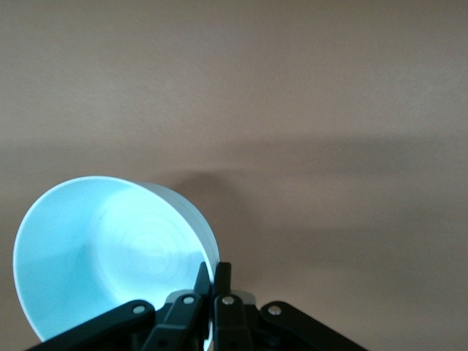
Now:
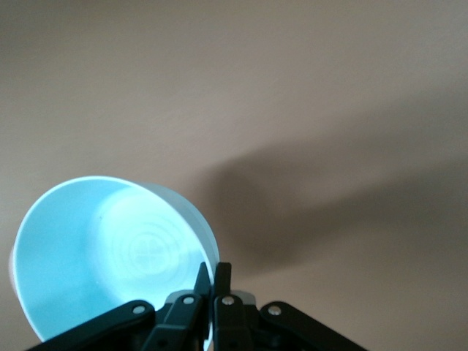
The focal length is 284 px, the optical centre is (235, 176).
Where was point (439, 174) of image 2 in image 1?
hidden
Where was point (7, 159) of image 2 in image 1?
out of view
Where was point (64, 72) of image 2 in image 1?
out of view
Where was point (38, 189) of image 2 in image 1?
out of view
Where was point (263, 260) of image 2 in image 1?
out of view
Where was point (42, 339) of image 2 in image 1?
moved
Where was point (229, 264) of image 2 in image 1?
on the gripper
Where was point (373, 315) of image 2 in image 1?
out of view
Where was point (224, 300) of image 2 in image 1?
on the gripper
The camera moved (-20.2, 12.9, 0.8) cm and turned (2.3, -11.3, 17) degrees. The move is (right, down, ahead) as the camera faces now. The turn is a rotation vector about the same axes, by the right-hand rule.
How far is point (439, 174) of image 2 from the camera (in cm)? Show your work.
Same point in image 1: hidden, so can't triangulate
Estimated depth ≈ 24.7 cm
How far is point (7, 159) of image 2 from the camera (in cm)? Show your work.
Same point in image 1: out of view, so can't triangulate
Estimated depth ≈ 32.9 cm
